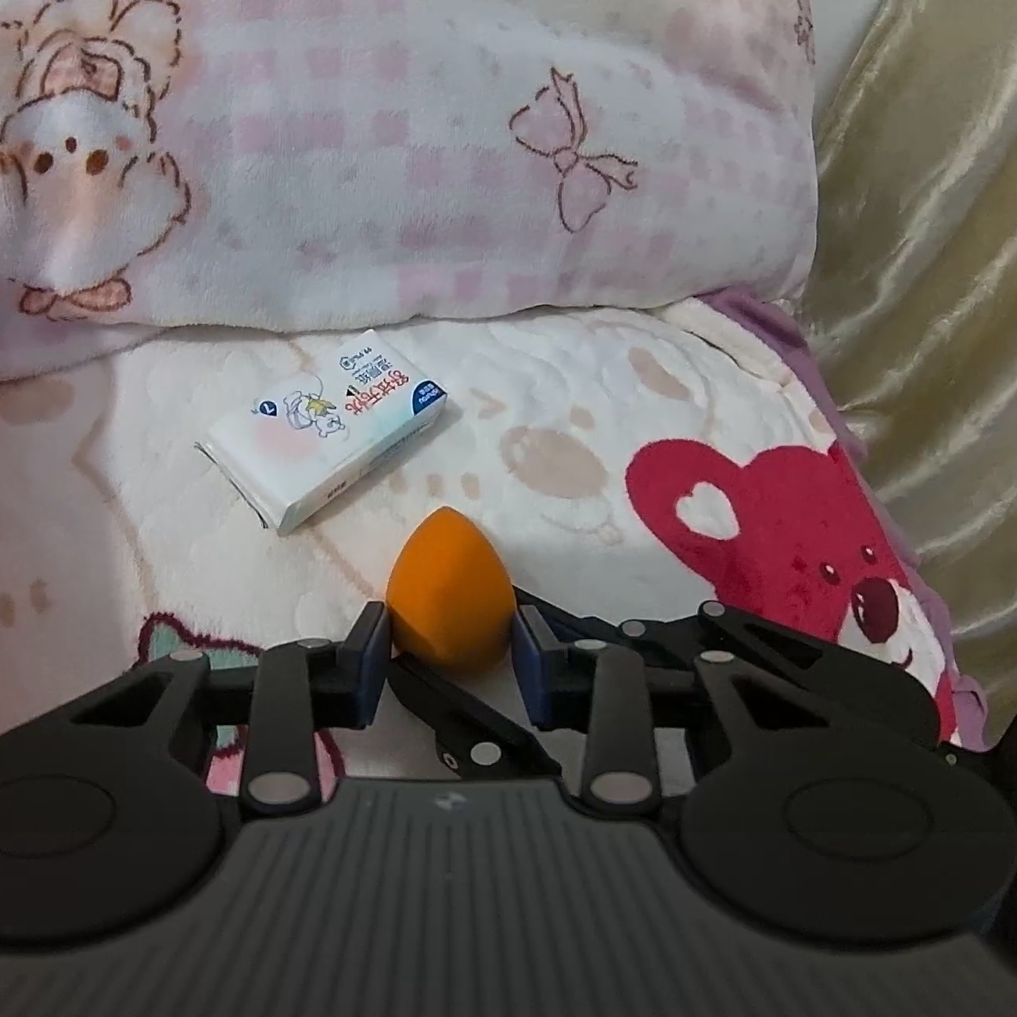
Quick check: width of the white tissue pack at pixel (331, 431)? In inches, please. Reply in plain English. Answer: To fit around the white tissue pack at pixel (331, 431), the fingers should spread 1.7 in.
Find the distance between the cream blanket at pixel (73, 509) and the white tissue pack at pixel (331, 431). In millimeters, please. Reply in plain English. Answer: As the crow flies, the cream blanket at pixel (73, 509) to the white tissue pack at pixel (331, 431) is 93 mm.
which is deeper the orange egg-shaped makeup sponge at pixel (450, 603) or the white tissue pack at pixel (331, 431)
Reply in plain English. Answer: For the orange egg-shaped makeup sponge at pixel (450, 603) versus the white tissue pack at pixel (331, 431), the deeper object is the white tissue pack.
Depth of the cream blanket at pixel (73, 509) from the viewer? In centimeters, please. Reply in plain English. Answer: Along the camera's viewing axis, the cream blanket at pixel (73, 509) is 16.6 cm out.
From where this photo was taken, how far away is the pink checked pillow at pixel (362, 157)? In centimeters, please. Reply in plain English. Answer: Looking through the camera, the pink checked pillow at pixel (362, 157) is about 20.0 cm away.
